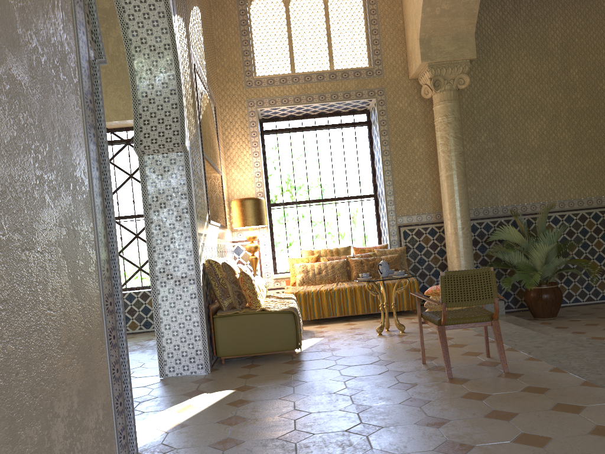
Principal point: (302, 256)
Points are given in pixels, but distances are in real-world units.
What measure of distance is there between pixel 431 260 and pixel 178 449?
29.7 feet

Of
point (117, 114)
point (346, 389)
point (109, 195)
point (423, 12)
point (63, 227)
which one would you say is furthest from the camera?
point (117, 114)

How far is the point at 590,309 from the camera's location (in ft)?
38.9

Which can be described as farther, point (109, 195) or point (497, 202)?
point (497, 202)

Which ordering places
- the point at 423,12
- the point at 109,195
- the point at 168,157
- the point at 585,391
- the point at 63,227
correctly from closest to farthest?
the point at 63,227 < the point at 109,195 < the point at 585,391 < the point at 168,157 < the point at 423,12

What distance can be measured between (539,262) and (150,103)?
8160mm

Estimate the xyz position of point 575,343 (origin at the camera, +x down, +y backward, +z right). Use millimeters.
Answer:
(1309, -7830, 4090)

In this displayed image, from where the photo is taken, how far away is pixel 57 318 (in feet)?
9.30

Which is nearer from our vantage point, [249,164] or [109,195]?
[109,195]

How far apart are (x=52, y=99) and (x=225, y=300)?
5107 millimetres

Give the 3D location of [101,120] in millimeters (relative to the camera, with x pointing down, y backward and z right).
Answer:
(-980, -3789, -1457)

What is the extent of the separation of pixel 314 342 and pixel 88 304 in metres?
5.97

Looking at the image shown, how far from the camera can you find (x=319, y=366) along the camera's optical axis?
23.2 feet

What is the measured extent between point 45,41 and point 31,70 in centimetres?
34

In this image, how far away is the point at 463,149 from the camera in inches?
456

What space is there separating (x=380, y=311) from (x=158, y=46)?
6640 millimetres

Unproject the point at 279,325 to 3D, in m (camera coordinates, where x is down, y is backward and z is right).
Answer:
(1.02, -7.68, -0.34)

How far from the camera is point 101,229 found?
143 inches

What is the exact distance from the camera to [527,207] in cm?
1244

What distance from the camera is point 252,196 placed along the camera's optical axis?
40.3 ft

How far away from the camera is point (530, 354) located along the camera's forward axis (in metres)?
6.64

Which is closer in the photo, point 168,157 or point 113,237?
point 113,237

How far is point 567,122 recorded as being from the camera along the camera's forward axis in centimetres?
1244
